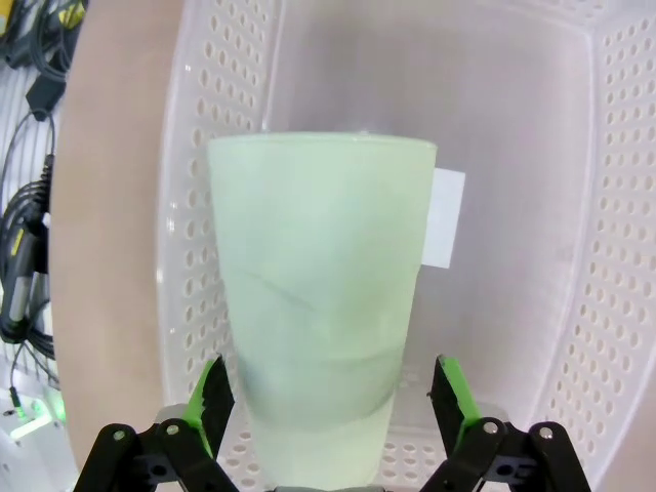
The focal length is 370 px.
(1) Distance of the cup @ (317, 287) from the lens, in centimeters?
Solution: I'd estimate 10.5 cm.
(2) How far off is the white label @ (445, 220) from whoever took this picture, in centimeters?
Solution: About 19.4 cm from the camera.
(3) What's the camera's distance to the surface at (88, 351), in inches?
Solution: Around 9.1 in.
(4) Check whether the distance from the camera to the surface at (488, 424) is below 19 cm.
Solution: yes
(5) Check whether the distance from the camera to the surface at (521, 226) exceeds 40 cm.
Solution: no
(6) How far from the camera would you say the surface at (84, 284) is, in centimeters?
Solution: 22.5 cm.
